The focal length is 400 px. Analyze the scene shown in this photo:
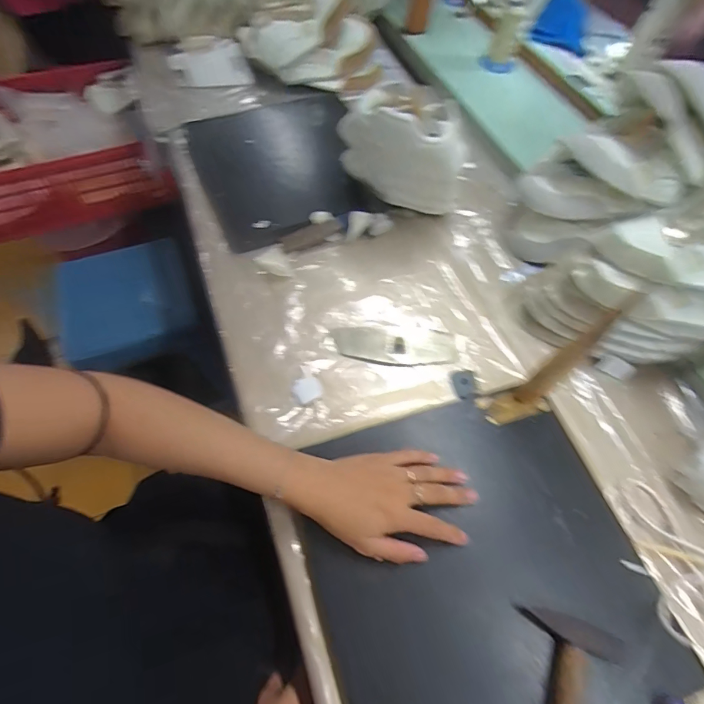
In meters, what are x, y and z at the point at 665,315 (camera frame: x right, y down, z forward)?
(0.338, -0.040, 0.441)

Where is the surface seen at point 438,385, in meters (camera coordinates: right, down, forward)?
(0.106, 0.041, 0.500)

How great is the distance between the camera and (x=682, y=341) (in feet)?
1.51

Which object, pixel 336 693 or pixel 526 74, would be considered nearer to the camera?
pixel 336 693

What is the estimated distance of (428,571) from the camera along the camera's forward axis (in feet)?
1.26

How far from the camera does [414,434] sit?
0.45 m

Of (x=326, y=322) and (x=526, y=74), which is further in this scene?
(x=526, y=74)

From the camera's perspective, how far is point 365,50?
2.642ft

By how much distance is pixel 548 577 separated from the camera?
38.9 centimetres

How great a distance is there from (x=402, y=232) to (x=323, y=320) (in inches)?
7.92

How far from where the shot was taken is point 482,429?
45.9cm

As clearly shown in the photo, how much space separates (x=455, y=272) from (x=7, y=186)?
104.1 cm

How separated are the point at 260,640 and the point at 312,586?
0.08 meters

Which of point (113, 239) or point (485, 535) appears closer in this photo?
point (485, 535)

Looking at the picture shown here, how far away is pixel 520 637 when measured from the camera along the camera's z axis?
362 mm

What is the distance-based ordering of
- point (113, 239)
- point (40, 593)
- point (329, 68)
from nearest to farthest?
1. point (40, 593)
2. point (329, 68)
3. point (113, 239)

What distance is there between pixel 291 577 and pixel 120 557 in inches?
6.16

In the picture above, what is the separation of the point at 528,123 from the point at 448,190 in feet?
1.79

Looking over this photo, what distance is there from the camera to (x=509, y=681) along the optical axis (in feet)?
1.13

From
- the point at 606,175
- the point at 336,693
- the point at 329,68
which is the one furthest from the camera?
the point at 329,68

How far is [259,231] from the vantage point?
587mm

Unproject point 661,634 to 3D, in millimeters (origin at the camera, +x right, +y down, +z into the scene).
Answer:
(273, 249, 364)

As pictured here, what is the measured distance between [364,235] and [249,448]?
37.2 cm
